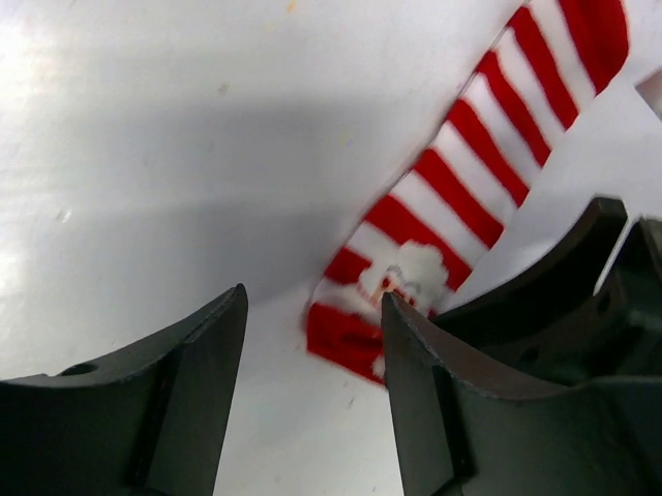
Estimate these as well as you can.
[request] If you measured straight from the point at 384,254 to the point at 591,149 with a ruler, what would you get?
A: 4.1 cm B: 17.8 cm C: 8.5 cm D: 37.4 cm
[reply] B
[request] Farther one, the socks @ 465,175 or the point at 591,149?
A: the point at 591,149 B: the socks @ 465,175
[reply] A
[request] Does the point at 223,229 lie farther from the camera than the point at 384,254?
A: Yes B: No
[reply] B
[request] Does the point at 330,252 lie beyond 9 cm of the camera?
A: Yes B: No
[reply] A
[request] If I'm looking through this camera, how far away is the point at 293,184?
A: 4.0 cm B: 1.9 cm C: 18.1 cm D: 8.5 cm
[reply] C
